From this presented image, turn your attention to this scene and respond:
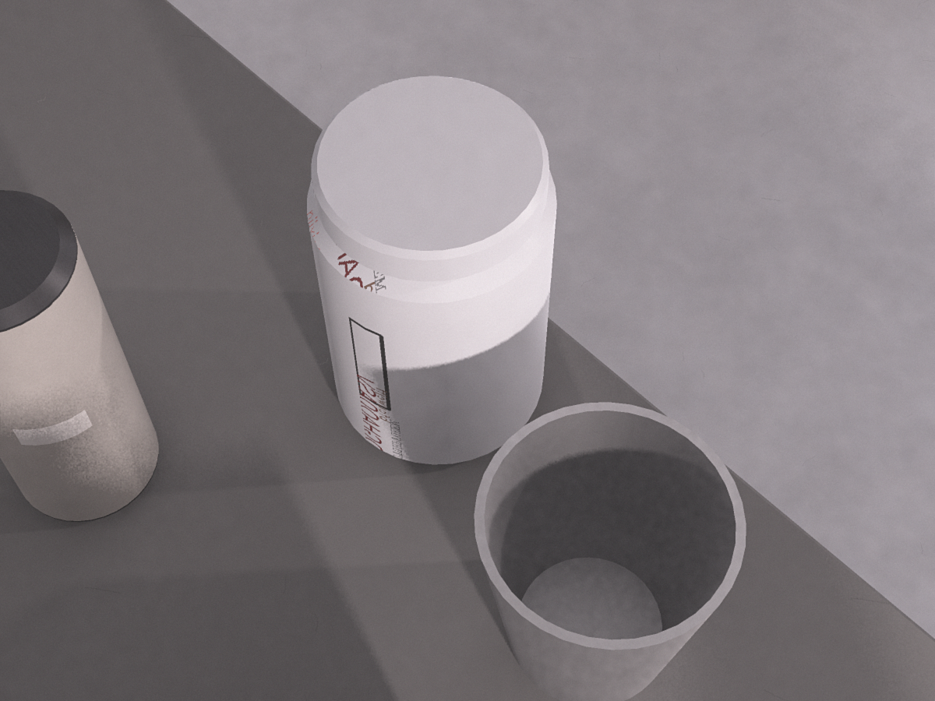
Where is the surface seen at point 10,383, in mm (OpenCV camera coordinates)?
(-139, 10, 421)

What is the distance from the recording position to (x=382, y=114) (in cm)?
43.8

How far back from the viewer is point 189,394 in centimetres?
53.7

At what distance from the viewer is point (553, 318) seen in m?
1.31

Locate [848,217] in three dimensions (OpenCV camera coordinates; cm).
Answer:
(38.0, -13.2, 137.7)

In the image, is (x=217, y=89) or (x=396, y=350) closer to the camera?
(x=396, y=350)

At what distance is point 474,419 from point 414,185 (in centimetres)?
10.2

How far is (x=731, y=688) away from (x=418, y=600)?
0.11m

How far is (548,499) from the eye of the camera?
1.509ft

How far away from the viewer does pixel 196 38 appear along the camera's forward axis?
2.096ft

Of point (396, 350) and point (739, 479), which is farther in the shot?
point (739, 479)

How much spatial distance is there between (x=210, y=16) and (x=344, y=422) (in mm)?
1104

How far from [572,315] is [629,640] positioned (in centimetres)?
93.6

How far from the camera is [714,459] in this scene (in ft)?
1.38

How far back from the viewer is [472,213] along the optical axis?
41.6 centimetres

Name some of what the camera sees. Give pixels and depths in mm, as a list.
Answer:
- jar [434,265]: 412 mm

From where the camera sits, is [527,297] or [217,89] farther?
[217,89]

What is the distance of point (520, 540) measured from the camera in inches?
18.23
